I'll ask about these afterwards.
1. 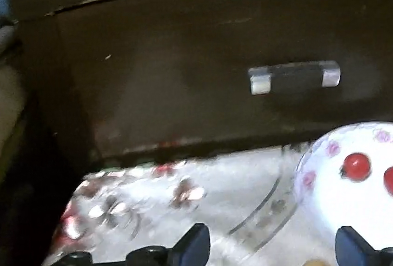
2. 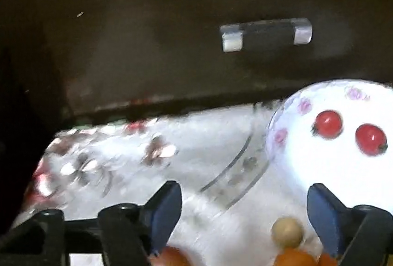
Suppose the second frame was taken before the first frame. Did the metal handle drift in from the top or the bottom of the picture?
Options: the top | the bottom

the top

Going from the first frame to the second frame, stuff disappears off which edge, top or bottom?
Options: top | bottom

top

